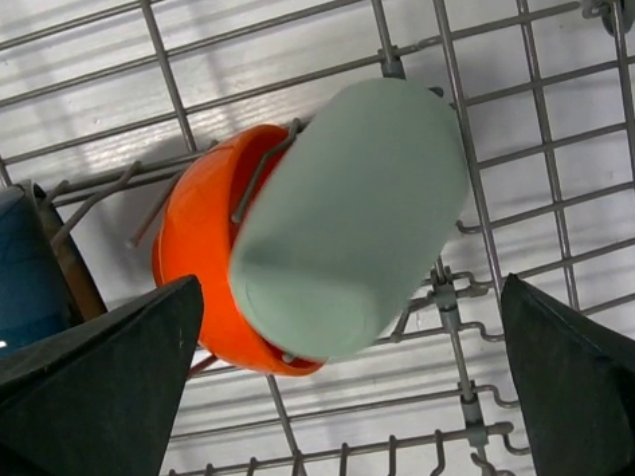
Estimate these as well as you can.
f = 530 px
camera range to the orange bowl at (196, 255): 19.4 cm
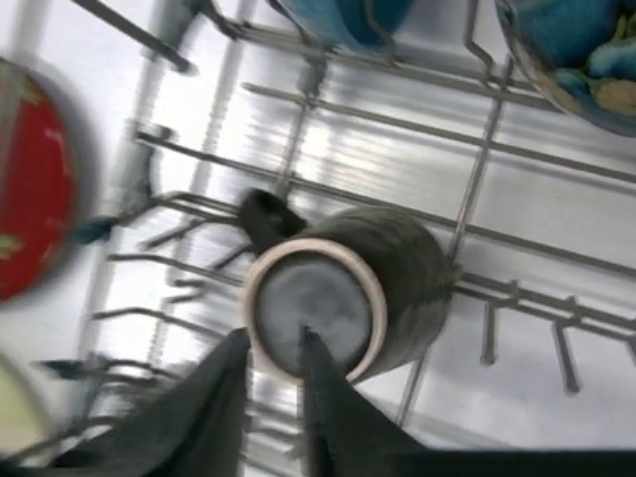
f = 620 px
camera range to the small brown mug at (355, 307): 18.8 cm
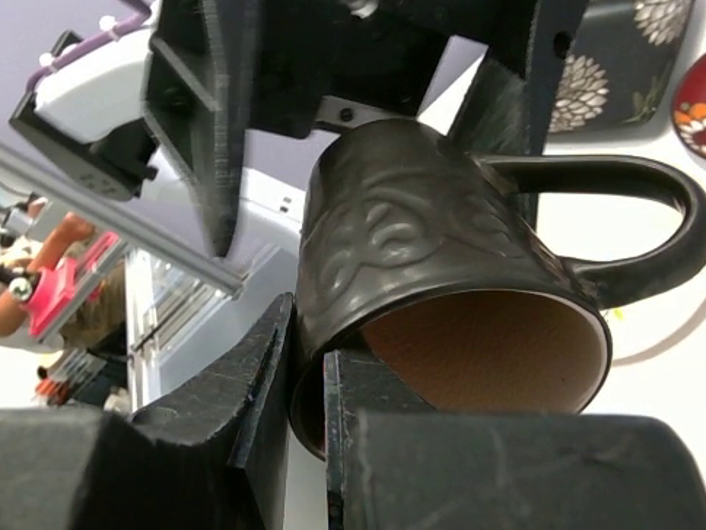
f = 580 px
camera range to the spot at (139, 228): 81.8 cm
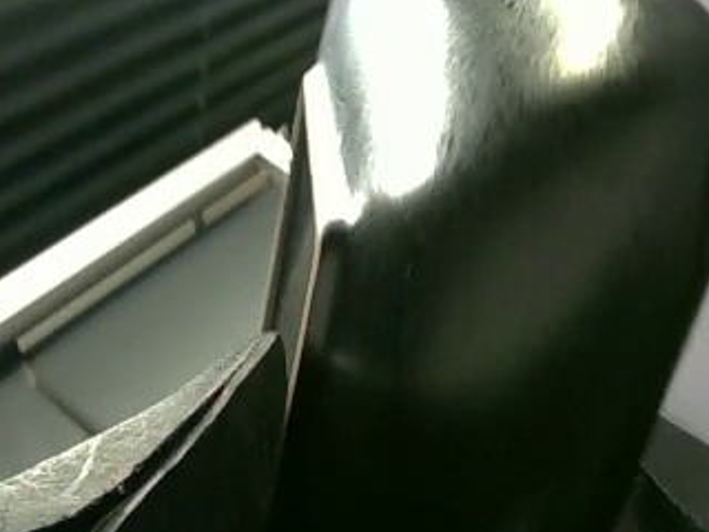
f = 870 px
camera range to the spot at (176, 89): 270.6 cm
